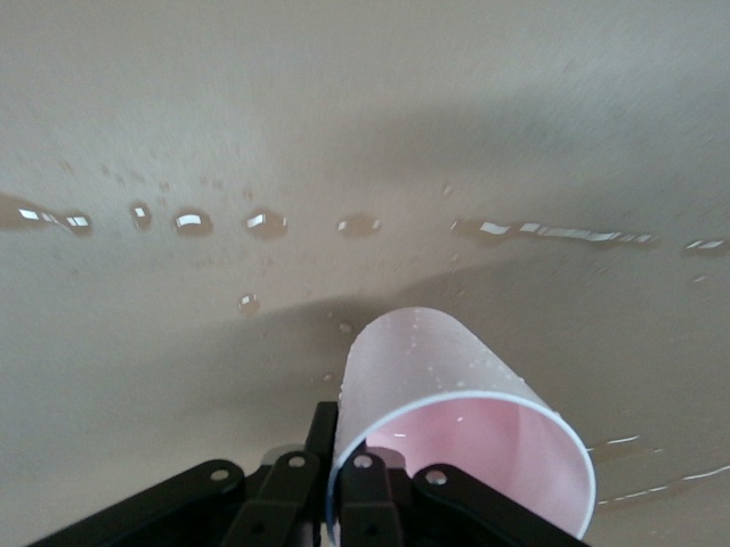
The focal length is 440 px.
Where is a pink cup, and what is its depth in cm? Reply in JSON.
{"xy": [429, 396], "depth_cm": 10.8}
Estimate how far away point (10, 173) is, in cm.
21.1
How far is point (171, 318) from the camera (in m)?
0.235
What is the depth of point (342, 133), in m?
0.214
